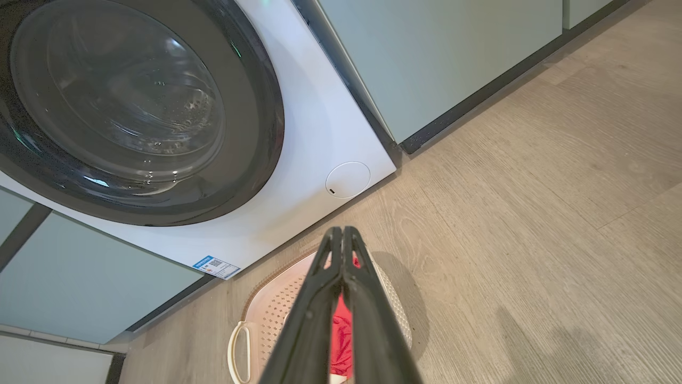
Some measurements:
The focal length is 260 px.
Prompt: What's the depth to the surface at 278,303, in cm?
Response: 54.6 cm

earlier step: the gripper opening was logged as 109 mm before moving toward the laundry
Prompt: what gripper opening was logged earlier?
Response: 109 mm

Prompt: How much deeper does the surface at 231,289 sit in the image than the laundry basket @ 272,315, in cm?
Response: 25.7 cm

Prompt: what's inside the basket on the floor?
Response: some red fabric

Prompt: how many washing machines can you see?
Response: just one

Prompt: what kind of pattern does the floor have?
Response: wood grain

